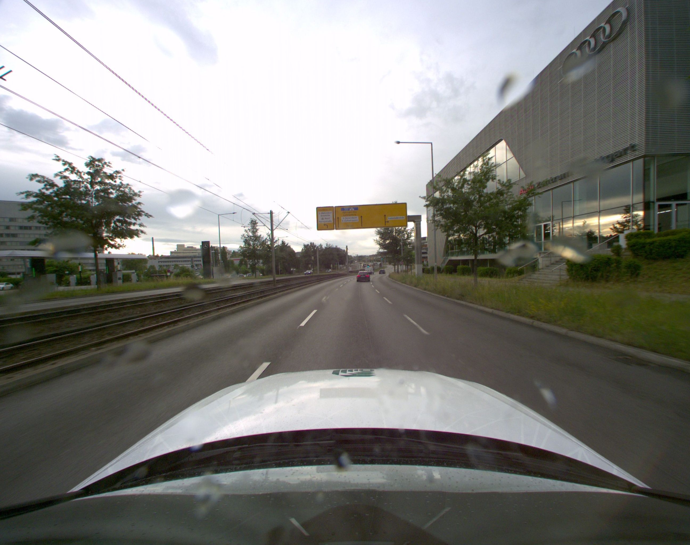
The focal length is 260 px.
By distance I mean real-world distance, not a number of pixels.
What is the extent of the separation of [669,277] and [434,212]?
1003 centimetres

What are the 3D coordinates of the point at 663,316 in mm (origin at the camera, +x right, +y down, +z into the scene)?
(6230, 899, 5124)

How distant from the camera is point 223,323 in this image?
25.1ft

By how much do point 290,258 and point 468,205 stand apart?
68.4 metres

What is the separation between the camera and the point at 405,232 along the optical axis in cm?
4487

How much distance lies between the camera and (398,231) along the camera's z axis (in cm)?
4626

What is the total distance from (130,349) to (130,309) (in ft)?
23.1

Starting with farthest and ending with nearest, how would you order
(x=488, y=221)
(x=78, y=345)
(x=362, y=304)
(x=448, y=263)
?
(x=448, y=263)
(x=488, y=221)
(x=362, y=304)
(x=78, y=345)

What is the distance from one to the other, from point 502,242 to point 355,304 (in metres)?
7.78

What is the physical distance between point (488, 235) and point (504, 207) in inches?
59.5

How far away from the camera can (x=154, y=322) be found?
863cm

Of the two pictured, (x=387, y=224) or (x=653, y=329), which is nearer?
(x=653, y=329)

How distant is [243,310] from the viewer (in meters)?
10.1

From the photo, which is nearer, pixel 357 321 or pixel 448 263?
pixel 357 321

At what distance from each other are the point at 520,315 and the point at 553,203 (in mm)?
26033

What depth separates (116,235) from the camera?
73.1 feet

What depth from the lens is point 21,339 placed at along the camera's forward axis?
607cm

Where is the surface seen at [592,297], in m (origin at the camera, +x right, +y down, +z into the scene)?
(7.52, 0.80, 8.00)

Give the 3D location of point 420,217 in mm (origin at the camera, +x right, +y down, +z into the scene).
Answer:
(7743, -5854, 28450)

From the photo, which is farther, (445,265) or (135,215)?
(445,265)

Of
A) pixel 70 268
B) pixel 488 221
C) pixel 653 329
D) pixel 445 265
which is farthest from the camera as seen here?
pixel 70 268

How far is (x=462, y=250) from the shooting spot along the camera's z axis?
13.9m

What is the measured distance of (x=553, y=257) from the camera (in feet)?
61.9
